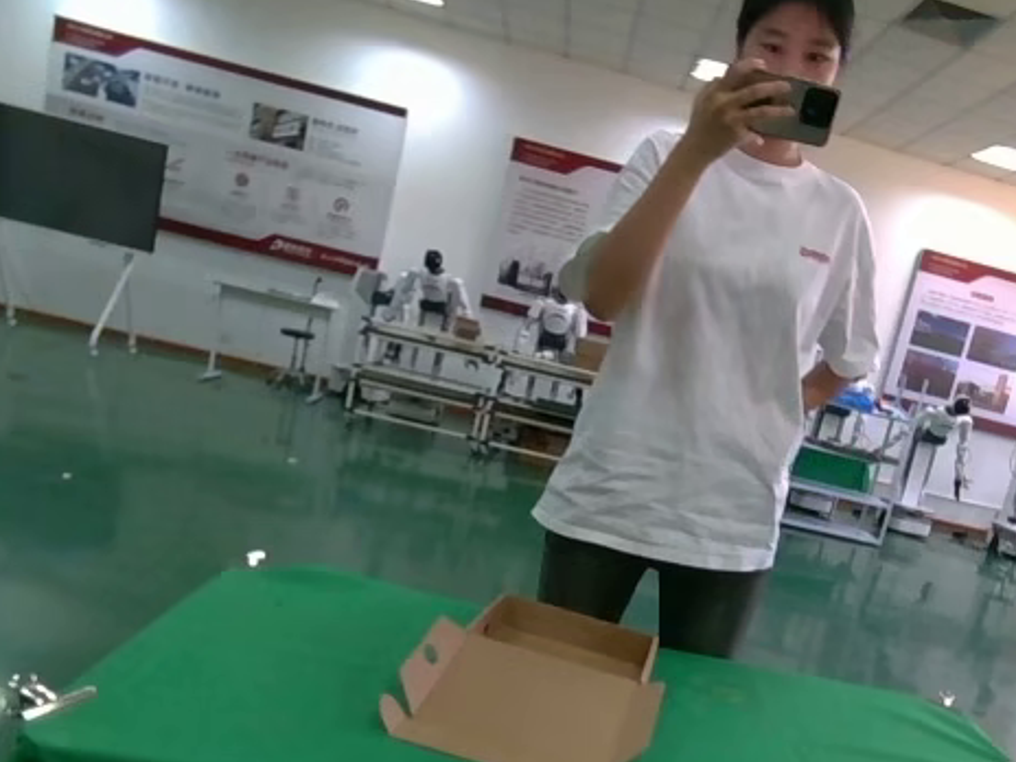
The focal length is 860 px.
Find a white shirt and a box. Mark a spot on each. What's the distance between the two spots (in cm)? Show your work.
White shirt: pixel (673, 469), depth ≈ 130.8 cm
Box: pixel (541, 693), depth ≈ 105.4 cm
Offset in the image plane ≈ 33.0 cm
Depth offset = 130.8 − 105.4 = 25.4 cm
Distance = √(offset in the image plane² + depth offset²) = √(33.0² + 25.4²) = 41.6 cm
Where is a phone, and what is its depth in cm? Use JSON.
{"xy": [813, 101], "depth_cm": 110.8}
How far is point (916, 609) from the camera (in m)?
5.461
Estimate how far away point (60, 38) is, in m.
7.767
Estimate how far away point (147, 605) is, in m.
2.940
